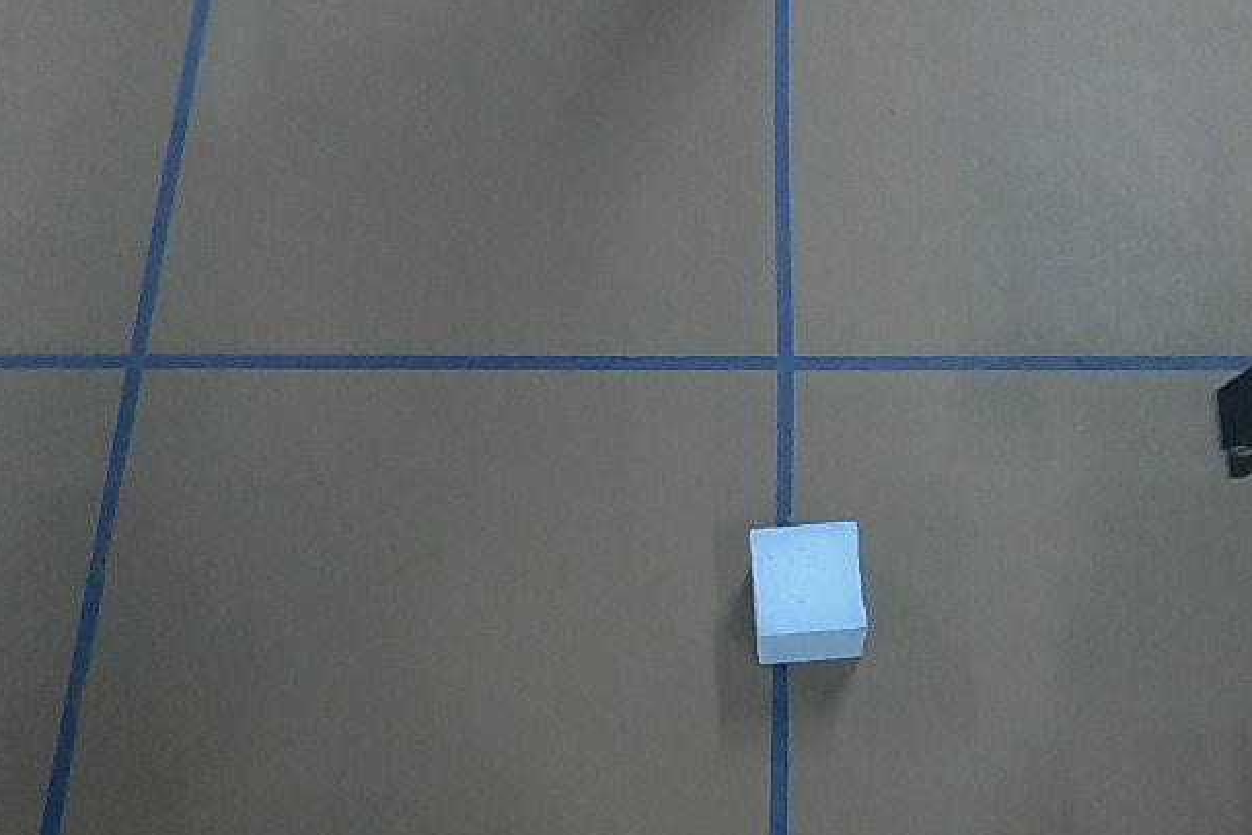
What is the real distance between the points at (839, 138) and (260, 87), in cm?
39.2
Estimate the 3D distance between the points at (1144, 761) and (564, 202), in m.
0.506
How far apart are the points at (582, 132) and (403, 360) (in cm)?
20.1
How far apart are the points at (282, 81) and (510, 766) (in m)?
0.499
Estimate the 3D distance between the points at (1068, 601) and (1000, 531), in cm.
5.8
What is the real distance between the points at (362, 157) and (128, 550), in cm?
29.6
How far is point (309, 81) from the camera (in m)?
0.972
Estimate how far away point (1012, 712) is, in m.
0.820
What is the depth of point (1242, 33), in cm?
98.8
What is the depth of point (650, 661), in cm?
82.7
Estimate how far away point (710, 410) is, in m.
0.892
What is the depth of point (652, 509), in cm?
86.1
